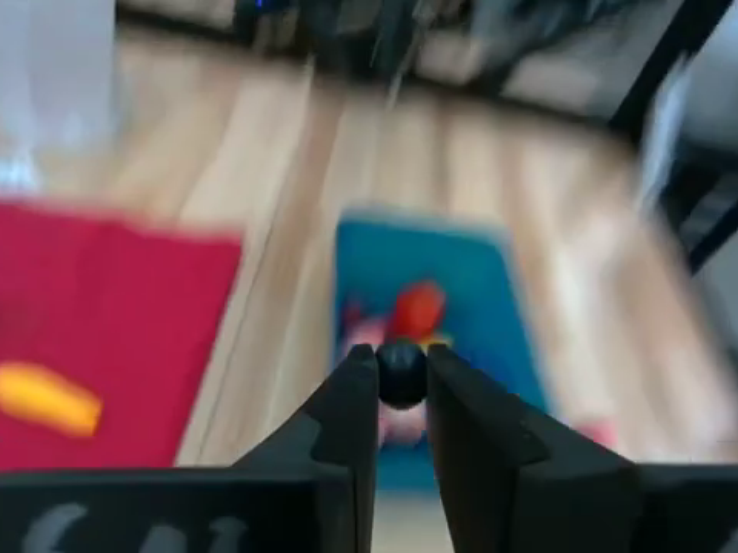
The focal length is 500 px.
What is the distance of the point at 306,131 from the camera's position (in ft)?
1.780

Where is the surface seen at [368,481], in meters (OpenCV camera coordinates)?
(0.000, 0.030, 0.072)

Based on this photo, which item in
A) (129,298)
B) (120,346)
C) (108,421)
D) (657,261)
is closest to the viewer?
(108,421)

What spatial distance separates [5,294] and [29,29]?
19.5cm

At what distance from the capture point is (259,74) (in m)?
0.604

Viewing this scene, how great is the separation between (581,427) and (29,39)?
0.494m

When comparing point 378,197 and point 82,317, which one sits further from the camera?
point 378,197

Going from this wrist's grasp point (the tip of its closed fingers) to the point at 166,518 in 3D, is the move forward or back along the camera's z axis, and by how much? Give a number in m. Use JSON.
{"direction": "back", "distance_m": 0.074}

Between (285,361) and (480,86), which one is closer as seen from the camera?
(285,361)

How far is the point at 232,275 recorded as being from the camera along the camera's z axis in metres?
0.379

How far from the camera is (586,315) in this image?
0.438m

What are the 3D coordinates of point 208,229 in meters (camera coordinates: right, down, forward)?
(-0.134, -0.039, 0.410)

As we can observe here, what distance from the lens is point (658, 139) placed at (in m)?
0.603

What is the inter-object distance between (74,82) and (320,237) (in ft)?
0.796

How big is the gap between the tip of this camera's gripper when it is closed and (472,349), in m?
0.265

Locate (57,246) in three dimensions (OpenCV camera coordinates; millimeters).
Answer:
(-230, -22, 359)

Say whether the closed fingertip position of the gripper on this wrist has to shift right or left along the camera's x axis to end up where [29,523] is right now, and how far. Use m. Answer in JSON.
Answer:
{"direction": "left", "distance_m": 0.032}

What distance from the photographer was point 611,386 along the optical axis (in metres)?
0.390

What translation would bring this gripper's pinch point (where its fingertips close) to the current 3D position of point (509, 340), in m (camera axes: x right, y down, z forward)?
(0.089, 0.023, 0.231)

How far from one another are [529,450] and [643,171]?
66.1 centimetres

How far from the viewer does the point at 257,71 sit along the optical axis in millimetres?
606

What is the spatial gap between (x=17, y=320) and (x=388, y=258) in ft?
0.848

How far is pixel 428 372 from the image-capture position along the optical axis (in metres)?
0.098

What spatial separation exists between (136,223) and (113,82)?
5.82 inches

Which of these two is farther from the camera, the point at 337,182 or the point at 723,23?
the point at 723,23

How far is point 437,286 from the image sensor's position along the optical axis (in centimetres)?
40.5

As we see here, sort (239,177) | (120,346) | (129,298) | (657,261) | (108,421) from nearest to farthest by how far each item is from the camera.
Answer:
(108,421) → (120,346) → (129,298) → (239,177) → (657,261)
